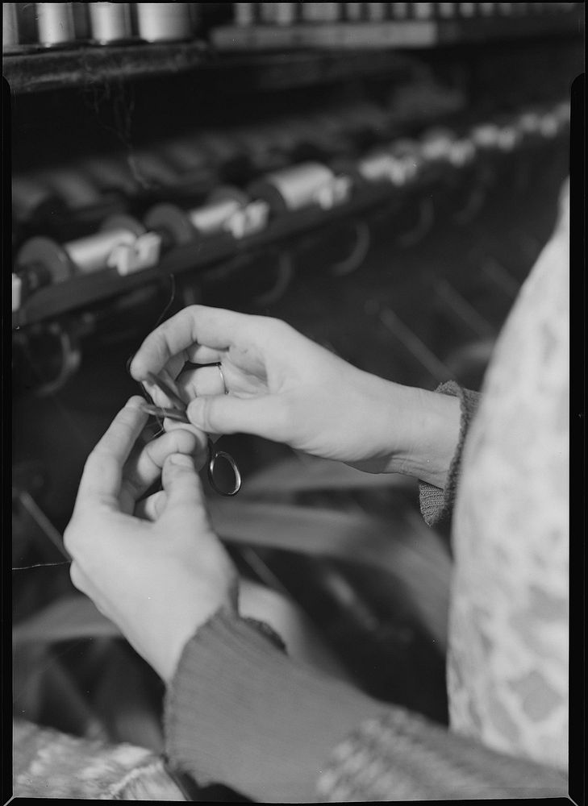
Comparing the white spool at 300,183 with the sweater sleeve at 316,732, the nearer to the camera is the sweater sleeve.
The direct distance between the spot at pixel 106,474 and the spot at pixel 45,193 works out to 30 centimetres.
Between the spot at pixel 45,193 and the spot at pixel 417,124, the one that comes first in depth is the spot at pixel 45,193.
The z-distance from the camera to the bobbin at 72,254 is 123 centimetres.
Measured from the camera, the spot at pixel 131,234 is 126 centimetres away.
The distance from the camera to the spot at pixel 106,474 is 117 centimetres.
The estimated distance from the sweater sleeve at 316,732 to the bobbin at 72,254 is 52 centimetres.
